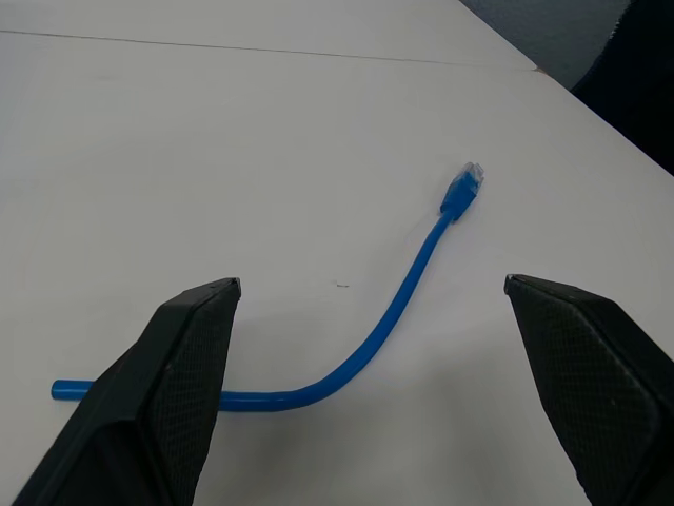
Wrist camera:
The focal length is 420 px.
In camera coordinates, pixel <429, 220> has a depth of 19.1cm.
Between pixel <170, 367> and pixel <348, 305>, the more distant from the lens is pixel <348, 305>.
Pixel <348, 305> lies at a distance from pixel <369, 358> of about 2.4cm.
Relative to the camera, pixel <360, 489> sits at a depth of 10.7cm.
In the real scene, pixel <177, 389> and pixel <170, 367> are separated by 0.4cm, point to point.
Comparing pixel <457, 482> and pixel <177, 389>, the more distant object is pixel <457, 482>.
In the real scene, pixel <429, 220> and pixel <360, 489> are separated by 11.9cm, point to point.
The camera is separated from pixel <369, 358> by 13.0cm.
